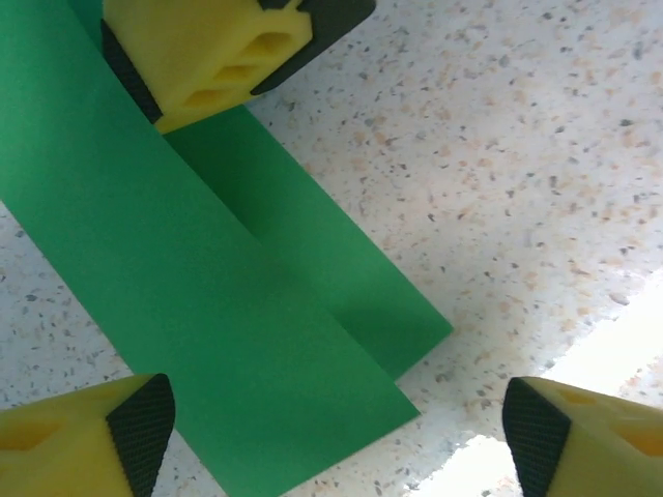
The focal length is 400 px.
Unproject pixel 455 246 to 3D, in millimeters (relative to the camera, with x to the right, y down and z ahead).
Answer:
(39, 0, 128)

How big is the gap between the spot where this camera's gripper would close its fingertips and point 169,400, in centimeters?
3.9

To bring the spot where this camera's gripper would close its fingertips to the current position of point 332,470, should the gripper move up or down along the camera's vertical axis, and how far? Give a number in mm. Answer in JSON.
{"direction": "down", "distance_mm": 41}

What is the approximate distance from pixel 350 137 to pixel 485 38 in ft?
0.17

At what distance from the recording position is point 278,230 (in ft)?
0.46

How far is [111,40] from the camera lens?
93 millimetres

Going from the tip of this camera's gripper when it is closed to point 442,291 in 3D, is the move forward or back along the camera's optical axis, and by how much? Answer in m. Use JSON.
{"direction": "forward", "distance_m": 0.036}

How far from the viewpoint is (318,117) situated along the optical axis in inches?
5.41

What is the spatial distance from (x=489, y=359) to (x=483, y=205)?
0.159ft

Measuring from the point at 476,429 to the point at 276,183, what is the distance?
0.10 metres

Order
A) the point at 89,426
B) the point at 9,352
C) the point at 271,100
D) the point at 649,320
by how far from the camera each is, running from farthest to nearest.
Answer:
the point at 9,352
the point at 271,100
the point at 649,320
the point at 89,426

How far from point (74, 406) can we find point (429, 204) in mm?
106

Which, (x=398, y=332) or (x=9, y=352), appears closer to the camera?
(x=398, y=332)

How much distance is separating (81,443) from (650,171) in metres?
0.15

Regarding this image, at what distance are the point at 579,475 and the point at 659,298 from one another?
7.8 centimetres

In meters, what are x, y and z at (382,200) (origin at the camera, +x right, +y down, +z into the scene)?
(0.017, -0.016, 0.133)

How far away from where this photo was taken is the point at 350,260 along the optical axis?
0.14 m

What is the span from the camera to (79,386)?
0.512 feet

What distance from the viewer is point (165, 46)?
81 millimetres

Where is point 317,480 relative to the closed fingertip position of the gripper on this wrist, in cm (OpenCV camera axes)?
(-0.6, 4.5, 4.3)

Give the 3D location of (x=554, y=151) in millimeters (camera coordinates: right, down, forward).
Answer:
(68, -29, 122)

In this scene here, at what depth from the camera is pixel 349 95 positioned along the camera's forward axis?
0.14 meters

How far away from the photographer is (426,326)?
0.13m

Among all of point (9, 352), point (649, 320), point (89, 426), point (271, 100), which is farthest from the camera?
point (9, 352)

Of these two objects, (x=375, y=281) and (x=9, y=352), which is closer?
(x=375, y=281)

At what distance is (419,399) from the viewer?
0.427 ft
